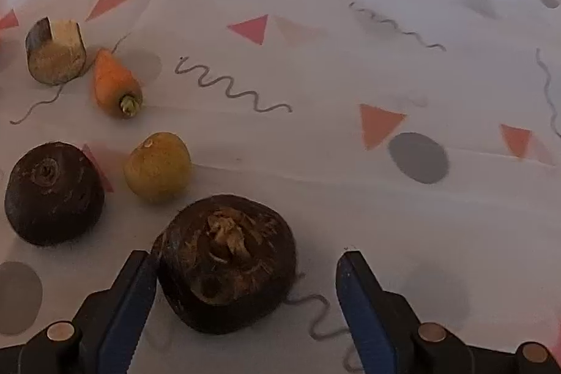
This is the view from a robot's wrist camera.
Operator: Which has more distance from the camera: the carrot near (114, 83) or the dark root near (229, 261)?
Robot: the carrot
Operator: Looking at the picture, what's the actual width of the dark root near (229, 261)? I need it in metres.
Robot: 0.046 metres
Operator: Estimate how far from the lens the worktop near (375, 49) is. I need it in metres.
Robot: 0.199 metres
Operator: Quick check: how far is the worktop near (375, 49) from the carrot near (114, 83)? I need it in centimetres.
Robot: 14.1 centimetres
